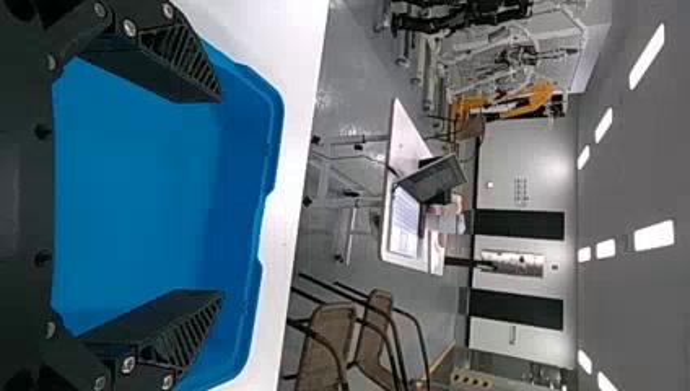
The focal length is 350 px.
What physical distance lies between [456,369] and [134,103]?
27.728ft

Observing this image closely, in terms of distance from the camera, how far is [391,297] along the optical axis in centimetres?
209.6

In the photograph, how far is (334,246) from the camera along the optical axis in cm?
243.5

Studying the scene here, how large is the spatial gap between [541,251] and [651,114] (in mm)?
4505

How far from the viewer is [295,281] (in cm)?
201.3

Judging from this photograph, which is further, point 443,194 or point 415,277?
point 415,277

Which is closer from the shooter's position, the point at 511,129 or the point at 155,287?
the point at 155,287

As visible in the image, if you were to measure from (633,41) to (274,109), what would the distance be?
22.009ft

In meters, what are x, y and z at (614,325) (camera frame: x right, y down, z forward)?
(4.189, 2.083, 5.560)

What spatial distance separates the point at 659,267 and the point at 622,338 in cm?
172.9

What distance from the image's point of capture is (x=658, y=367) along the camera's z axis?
405.7 centimetres

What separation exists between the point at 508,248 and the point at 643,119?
4.46 m

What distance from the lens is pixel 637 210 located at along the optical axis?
4.87 meters

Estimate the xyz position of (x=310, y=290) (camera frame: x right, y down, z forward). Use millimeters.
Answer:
(-248, 594, 2166)

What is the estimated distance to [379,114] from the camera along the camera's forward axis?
3.18 metres

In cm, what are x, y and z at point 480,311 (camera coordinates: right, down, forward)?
(323.1, 292.9, 872.6)

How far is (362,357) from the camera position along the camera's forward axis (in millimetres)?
1778

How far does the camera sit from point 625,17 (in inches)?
216.05

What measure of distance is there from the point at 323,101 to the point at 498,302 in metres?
8.07

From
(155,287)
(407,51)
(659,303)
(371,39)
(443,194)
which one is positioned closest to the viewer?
(155,287)

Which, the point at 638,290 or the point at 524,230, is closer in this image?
the point at 638,290

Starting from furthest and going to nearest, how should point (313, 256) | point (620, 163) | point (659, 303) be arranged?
point (620, 163) → point (659, 303) → point (313, 256)

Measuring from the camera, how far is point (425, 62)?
172.23 inches
